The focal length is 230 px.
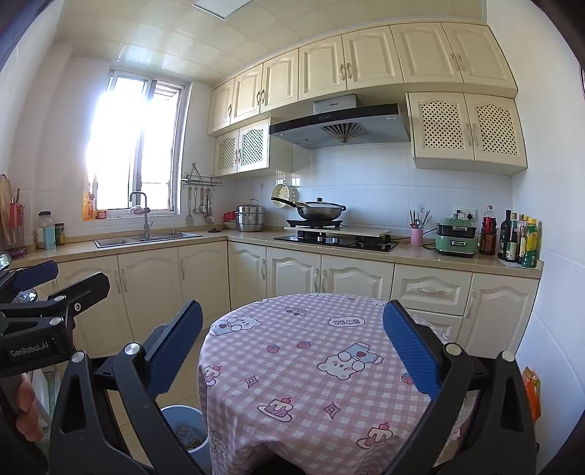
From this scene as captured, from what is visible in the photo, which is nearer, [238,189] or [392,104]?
[392,104]

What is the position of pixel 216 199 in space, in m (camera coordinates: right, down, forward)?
(-0.786, -0.401, 2.252)

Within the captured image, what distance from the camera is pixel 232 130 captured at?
2.01 m

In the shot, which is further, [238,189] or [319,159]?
[238,189]

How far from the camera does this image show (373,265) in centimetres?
108.8

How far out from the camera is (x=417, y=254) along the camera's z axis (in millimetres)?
1038

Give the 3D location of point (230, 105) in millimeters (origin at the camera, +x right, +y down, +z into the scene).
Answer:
(-593, -1272, 1847)

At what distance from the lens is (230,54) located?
1.46 m

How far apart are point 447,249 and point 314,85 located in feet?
4.45

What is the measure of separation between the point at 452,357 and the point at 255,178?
2.36 meters

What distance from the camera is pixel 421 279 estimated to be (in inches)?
37.28

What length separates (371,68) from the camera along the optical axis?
107.2 cm

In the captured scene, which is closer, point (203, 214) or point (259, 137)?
point (259, 137)

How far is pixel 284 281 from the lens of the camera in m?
1.43

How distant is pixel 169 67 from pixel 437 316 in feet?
9.30

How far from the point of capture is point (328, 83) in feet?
4.14

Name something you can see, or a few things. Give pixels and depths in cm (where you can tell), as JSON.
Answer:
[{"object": "table", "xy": [314, 365], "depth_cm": 38.0}, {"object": "orange packet", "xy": [532, 391]}]

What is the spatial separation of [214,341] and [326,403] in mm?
283
